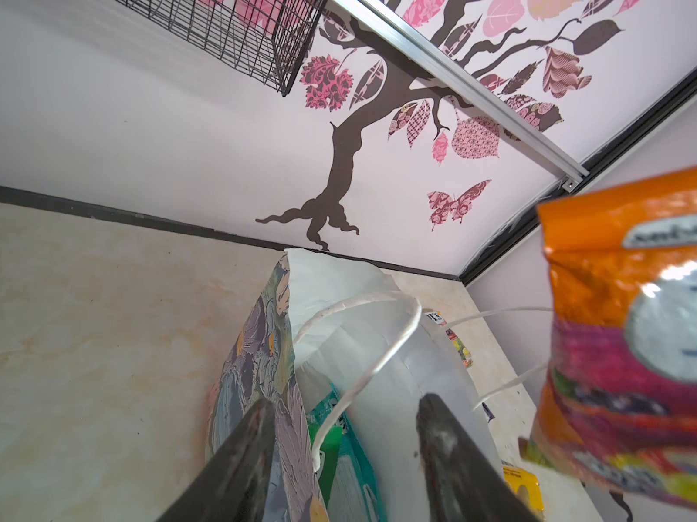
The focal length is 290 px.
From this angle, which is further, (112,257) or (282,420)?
(112,257)

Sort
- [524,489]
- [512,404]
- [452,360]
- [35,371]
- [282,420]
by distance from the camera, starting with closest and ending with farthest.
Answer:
[282,420] < [452,360] < [35,371] < [524,489] < [512,404]

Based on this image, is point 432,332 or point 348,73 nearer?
point 432,332

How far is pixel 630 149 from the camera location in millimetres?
710

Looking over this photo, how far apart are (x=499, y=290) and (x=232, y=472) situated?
3.301 ft

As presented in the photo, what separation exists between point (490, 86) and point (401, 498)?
1.989 feet

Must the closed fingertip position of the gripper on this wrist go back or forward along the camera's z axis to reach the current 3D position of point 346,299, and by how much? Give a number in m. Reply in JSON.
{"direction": "forward", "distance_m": 0.206}

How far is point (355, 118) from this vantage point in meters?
0.520

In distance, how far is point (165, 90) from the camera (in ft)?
1.315

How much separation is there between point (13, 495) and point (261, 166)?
0.460 m

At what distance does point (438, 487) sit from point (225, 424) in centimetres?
28.6

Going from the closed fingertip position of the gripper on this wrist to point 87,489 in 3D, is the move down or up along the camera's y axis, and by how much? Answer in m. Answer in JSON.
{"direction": "down", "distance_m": 0.155}

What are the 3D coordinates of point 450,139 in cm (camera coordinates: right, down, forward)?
(21.5, -23.9, 61.6)

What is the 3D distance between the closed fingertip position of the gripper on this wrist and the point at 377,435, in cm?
23.9

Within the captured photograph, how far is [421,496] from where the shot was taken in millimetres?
256

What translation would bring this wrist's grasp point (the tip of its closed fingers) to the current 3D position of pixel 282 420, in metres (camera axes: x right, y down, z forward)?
(-0.040, 0.044, 0.090)

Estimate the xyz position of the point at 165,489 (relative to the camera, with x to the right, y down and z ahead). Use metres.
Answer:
(-0.192, 0.223, 0.316)

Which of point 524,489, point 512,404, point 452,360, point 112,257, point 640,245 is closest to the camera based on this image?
point 640,245

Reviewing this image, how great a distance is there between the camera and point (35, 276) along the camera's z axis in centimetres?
36.5

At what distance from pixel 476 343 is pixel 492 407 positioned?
6.28 inches

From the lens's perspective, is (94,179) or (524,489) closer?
(94,179)

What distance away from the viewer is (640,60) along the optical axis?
583 millimetres

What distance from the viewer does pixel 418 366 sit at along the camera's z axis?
28.5 cm

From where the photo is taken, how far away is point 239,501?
0.232 ft

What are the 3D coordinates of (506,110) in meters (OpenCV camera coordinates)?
(0.297, -0.264, 0.548)

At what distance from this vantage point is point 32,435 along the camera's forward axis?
28.9 centimetres

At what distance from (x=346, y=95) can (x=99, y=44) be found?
1.071 ft
